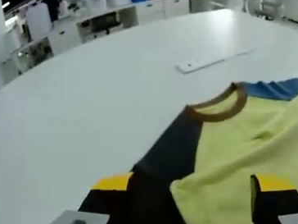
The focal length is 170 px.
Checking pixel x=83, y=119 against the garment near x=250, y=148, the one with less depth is the garment near x=250, y=148.
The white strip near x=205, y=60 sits 0.460 m from the camera.
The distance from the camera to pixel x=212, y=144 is 0.254 m.
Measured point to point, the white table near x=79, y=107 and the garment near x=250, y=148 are 0.381 m apart.
